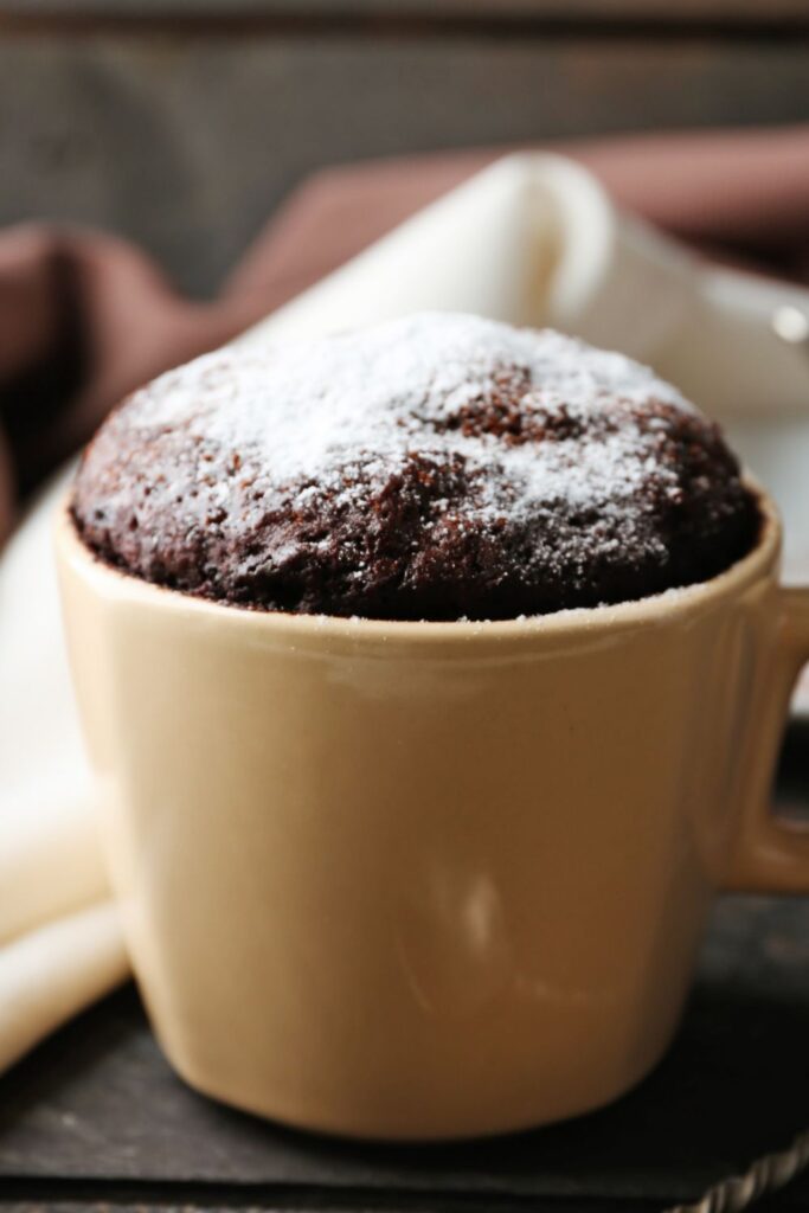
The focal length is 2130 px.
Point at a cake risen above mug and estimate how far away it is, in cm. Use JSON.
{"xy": [416, 477], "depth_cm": 25.7}
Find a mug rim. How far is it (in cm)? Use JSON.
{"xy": [431, 633], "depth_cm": 24.6}
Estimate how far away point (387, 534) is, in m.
0.252
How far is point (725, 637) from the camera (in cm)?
26.3
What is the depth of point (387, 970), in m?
0.264
